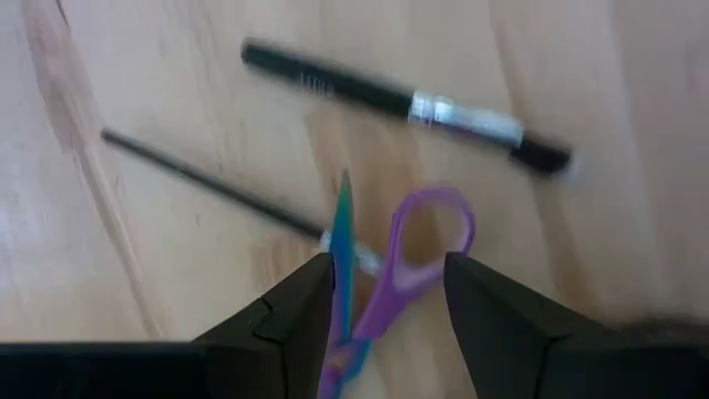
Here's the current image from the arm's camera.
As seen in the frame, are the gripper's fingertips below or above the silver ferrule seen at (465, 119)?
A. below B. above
A
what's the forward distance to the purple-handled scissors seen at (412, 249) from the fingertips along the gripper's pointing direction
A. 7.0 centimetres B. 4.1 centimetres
B
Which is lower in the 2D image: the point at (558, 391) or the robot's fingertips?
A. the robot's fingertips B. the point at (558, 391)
B
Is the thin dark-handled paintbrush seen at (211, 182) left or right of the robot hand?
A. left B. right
A
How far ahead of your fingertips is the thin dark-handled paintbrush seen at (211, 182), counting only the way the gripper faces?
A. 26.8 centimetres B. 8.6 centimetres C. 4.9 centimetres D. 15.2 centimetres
C
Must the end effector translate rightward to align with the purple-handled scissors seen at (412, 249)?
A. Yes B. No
A
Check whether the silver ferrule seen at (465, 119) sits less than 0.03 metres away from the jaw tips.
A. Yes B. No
B
